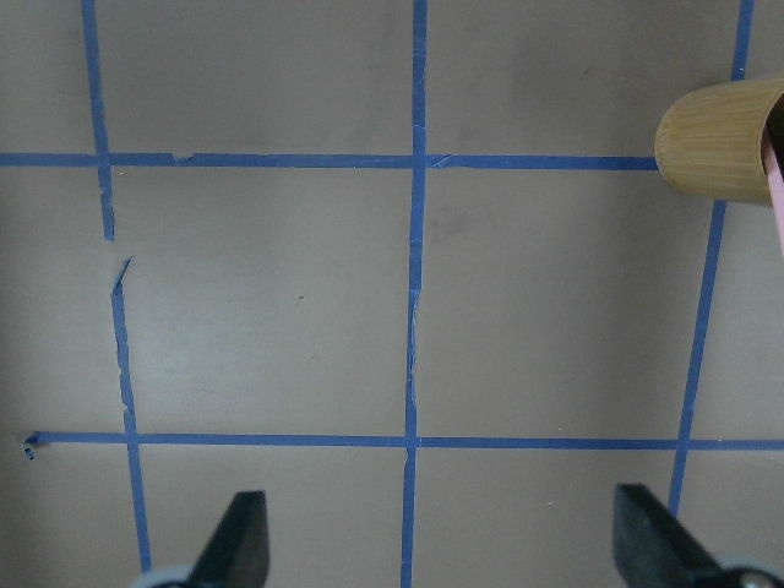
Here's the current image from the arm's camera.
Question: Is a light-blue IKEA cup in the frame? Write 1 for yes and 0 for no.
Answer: 0

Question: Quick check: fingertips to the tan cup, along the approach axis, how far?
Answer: 20.1 cm

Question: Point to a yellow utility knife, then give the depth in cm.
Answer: no yellow utility knife in this image

